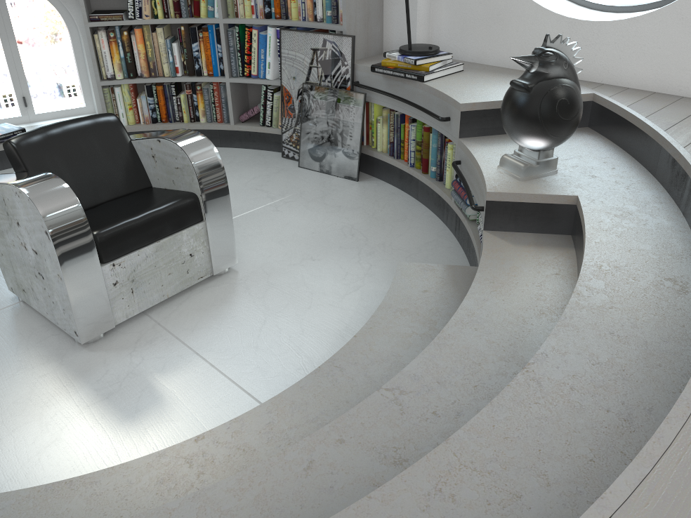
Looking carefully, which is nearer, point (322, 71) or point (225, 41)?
point (322, 71)

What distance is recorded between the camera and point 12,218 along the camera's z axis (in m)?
2.42

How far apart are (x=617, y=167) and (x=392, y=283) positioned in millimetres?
1097

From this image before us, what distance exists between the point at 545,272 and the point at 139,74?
10.9ft

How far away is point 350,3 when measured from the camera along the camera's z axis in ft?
12.0

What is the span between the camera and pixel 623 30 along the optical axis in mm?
3060

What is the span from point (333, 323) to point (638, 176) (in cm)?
140

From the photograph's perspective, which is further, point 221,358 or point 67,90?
point 67,90

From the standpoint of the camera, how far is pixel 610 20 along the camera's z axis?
3.09 m

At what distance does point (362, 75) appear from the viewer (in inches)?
148

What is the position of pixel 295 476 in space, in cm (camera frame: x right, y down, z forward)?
(-12, 51, 148)

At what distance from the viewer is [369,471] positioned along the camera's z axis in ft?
4.88

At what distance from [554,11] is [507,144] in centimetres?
89

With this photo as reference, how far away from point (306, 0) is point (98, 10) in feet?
4.91

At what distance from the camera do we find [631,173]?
261 cm

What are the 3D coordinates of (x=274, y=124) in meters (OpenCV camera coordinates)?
(-0.50, -0.95, 4.37)

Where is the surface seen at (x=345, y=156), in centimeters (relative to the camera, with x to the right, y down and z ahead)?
(0, -65, 394)

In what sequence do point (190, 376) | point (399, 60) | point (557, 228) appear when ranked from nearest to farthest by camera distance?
point (190, 376), point (557, 228), point (399, 60)

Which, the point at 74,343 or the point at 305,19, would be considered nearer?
the point at 74,343

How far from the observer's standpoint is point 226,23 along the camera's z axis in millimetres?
4168

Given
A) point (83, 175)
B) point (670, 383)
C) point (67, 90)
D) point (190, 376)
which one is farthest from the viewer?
point (67, 90)

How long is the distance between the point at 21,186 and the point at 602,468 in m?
2.09

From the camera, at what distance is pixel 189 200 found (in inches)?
106
